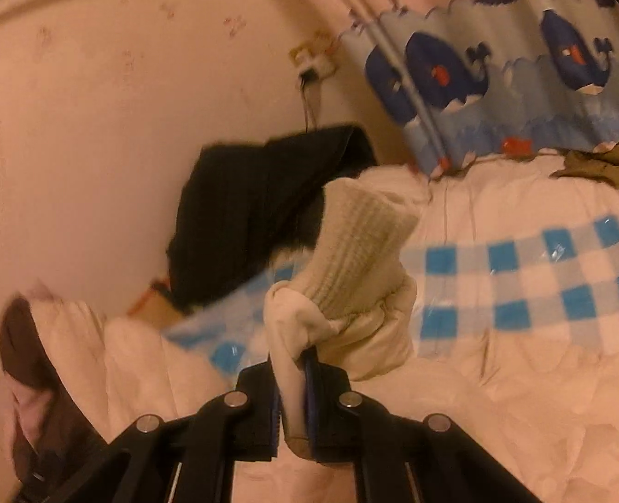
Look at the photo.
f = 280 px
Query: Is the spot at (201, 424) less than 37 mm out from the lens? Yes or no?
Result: No.
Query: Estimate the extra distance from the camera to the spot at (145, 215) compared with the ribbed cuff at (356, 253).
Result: Around 524 mm.
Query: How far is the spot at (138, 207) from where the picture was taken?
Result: Around 621 mm.
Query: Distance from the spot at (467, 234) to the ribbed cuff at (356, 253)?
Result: Around 417 mm.
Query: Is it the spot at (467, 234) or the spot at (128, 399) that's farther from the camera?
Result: The spot at (467, 234).
